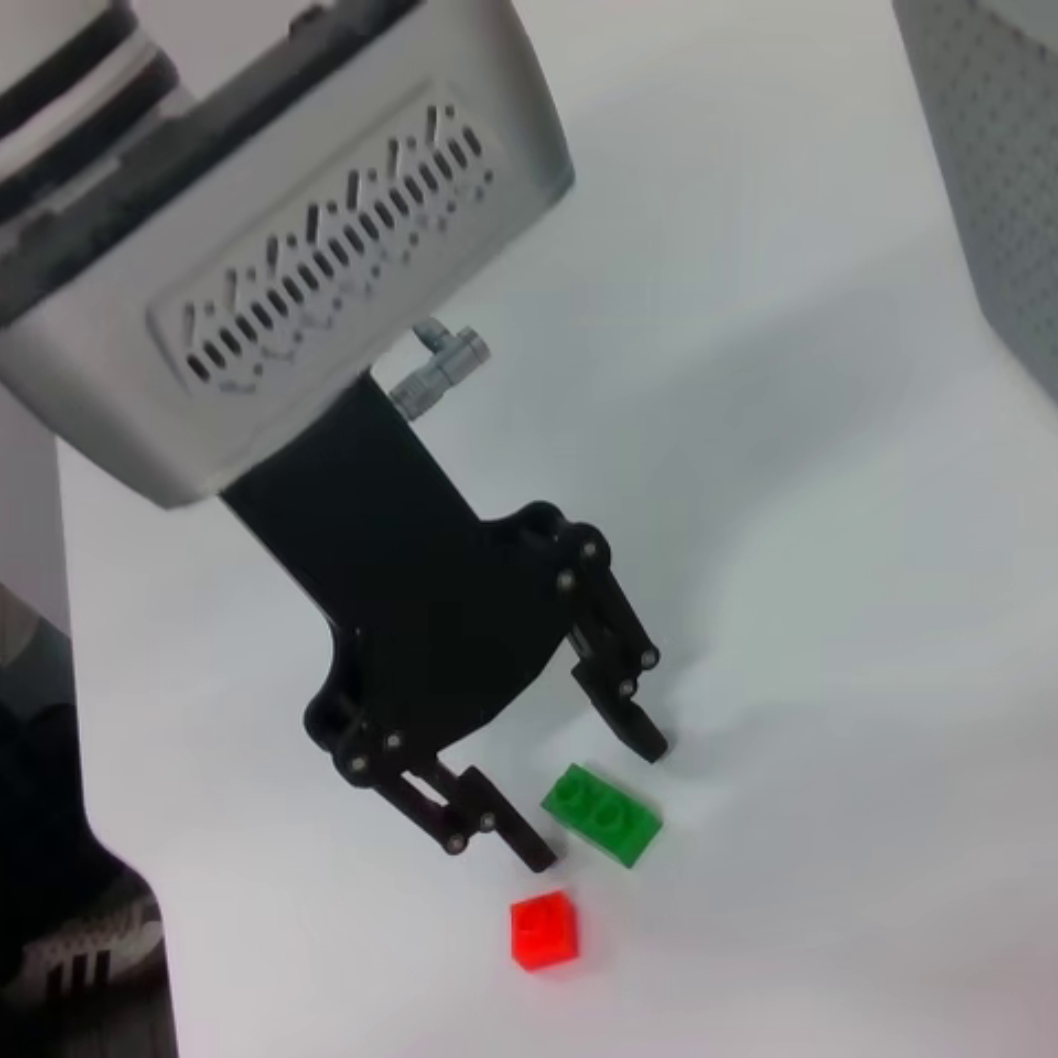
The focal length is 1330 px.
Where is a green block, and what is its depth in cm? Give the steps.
Pixel: (602, 814)
Edge pixels: (584, 840), (620, 785)
Apparent size = √((620 − 584)² + (840 − 785)²) = 66 px
Real size ≈ 1.8 cm
Depth = focal length × real size / apparent size = 1330 × 1.8 / 66 = 36.3 cm
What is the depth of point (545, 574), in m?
0.315
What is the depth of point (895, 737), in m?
0.357
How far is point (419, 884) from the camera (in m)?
0.392
